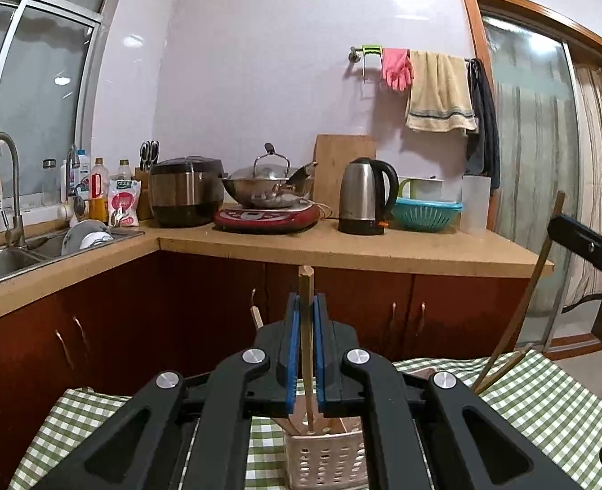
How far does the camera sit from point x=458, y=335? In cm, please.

62.0 centimetres

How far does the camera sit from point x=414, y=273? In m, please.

0.597 metres

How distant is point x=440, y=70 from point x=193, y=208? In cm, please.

110.0 centimetres

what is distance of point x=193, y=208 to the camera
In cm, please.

88.5 centimetres

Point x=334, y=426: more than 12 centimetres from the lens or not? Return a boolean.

true

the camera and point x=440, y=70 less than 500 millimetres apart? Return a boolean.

false

